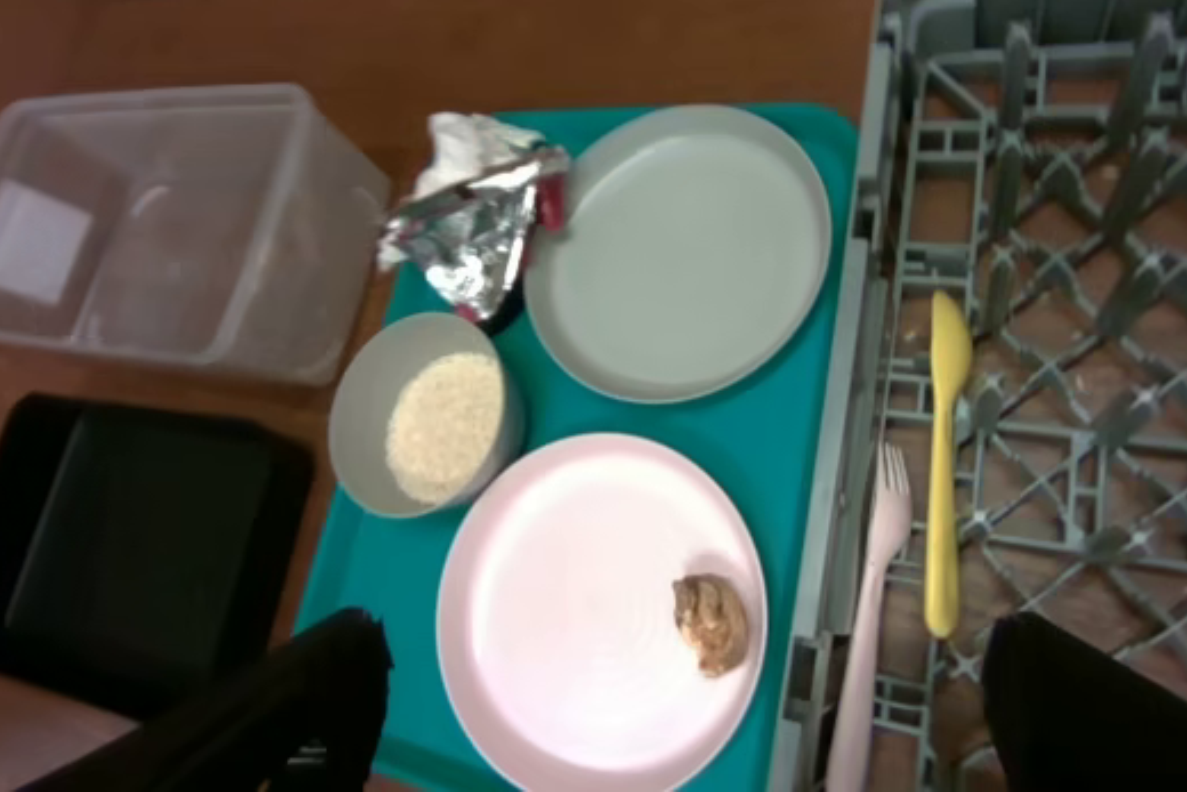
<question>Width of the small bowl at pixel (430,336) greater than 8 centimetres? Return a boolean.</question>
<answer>true</answer>
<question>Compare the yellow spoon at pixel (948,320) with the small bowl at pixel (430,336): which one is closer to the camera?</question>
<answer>yellow spoon</answer>
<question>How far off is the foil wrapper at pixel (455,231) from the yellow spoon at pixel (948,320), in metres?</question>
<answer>0.294</answer>
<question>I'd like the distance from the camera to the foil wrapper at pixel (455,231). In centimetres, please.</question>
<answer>45.7</answer>
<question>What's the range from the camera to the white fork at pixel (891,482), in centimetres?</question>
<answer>34.2</answer>
